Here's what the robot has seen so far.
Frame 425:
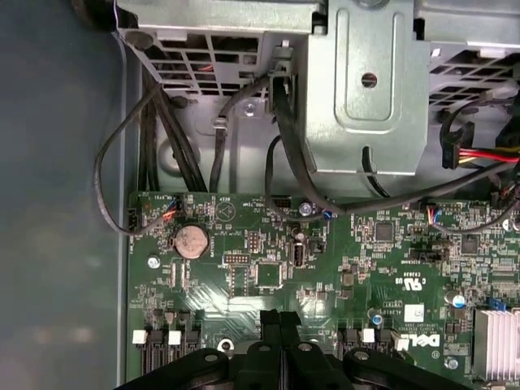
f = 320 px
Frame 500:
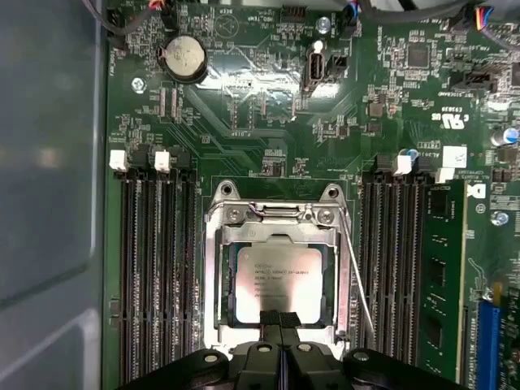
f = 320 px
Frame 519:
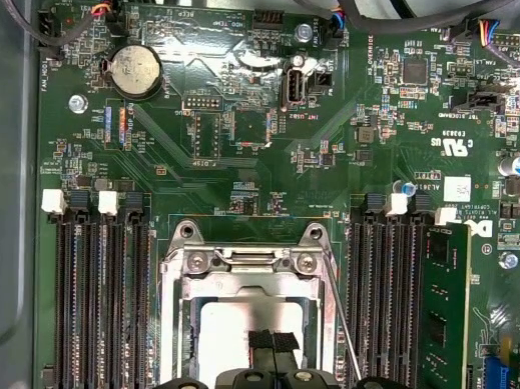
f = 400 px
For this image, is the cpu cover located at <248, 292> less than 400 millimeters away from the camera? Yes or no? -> Yes
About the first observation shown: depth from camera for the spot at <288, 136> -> 129 millimeters
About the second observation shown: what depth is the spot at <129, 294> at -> 164 millimeters
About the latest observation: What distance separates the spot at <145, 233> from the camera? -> 165 millimeters
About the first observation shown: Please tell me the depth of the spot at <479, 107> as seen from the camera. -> 216 millimeters
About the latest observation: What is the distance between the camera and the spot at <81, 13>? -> 162 millimeters
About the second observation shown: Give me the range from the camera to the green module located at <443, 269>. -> 151 millimeters
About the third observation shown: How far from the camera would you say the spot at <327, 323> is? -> 176 millimeters
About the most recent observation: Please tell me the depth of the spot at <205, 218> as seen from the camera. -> 170 millimeters
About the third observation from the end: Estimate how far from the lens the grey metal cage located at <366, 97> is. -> 122 millimeters
